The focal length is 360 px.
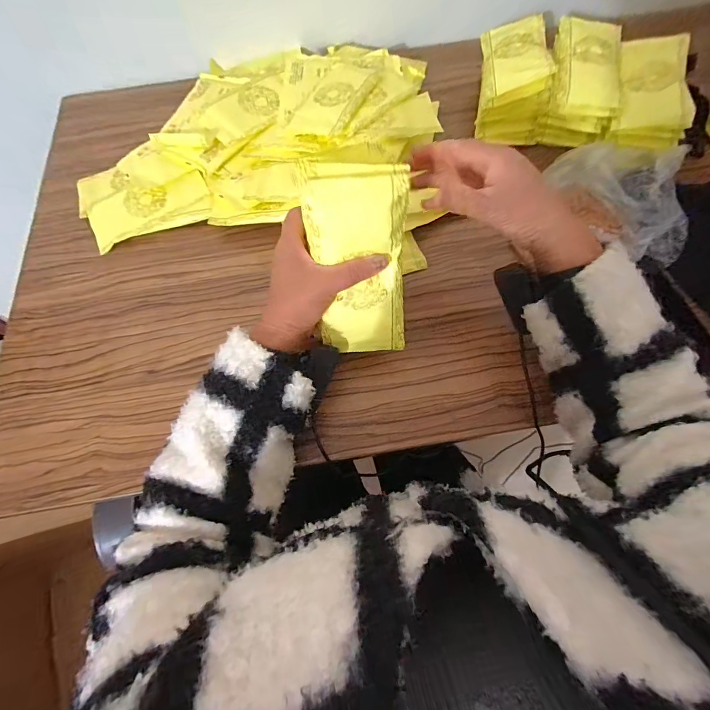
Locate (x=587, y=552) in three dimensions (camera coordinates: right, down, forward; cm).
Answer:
(14.2, 12.0, 21.7)

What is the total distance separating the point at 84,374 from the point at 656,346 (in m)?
0.592

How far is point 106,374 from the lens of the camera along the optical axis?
1.397 ft

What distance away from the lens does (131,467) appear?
395mm

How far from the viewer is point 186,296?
0.473 m

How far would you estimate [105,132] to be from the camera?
0.588 meters

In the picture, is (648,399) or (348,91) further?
(348,91)

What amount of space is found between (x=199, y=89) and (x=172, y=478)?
0.585m

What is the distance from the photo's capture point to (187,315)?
46.5 centimetres

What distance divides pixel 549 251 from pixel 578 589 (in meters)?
0.252

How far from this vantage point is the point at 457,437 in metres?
0.383

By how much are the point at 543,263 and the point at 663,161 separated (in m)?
0.280

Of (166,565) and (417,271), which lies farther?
(417,271)

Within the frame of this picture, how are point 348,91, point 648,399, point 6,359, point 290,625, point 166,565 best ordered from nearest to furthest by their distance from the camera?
point 290,625
point 166,565
point 648,399
point 6,359
point 348,91

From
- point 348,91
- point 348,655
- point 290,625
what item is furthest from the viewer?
point 348,91

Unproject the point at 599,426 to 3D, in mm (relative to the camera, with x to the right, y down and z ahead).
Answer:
(226, 66, 329)

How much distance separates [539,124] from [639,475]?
1.601ft

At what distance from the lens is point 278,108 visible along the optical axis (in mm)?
529

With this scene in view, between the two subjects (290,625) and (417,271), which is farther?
(417,271)

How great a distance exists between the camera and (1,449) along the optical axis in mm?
395

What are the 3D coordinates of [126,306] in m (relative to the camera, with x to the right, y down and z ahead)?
(-0.296, -0.062, 0.460)

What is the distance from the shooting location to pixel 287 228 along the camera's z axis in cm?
35.2

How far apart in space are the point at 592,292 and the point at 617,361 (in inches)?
2.48
